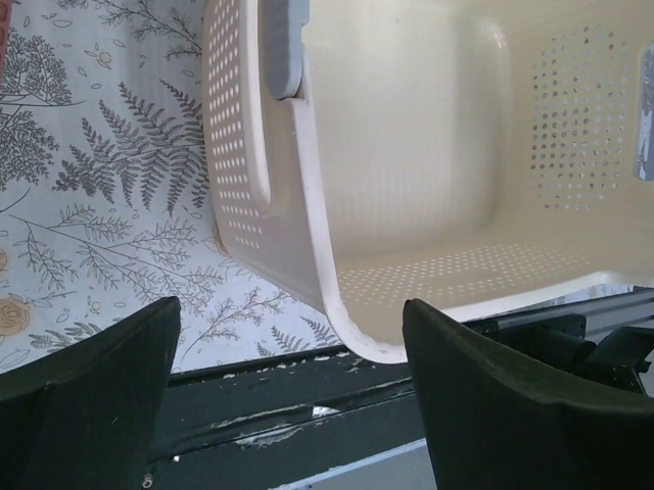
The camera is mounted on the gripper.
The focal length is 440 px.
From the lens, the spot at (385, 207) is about 441 millimeters away.
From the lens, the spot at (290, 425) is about 410 millimeters away.
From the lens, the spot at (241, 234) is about 281 millimeters away.
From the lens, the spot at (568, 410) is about 62 millimeters away.
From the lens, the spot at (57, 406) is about 70 millimeters away.
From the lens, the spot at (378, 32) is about 414 millimeters away.
